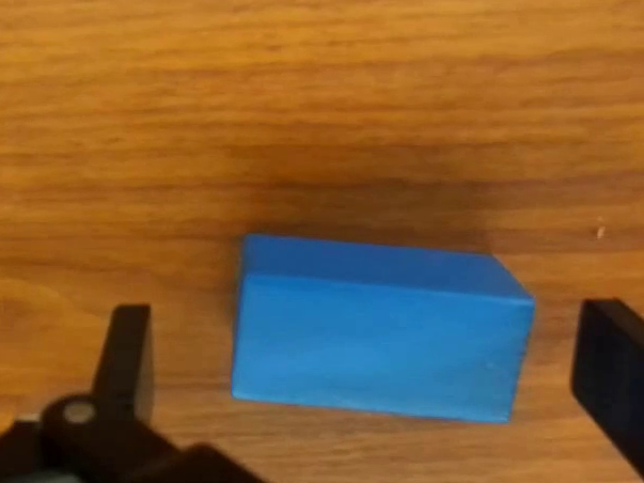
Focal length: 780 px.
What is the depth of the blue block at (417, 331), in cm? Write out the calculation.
True size ~ 6.0 cm
Edges: (238, 315), (525, 342)
Size in pixels = sqrt((525 - 238)**2 + (342 - 315)**2) = 288 px
Distance from the camera = focal length * true size / size in pixels = 780 * 6.0 / 288 = 16.2 cm
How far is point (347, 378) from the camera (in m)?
0.166
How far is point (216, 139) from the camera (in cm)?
18.2
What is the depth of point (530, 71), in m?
0.177
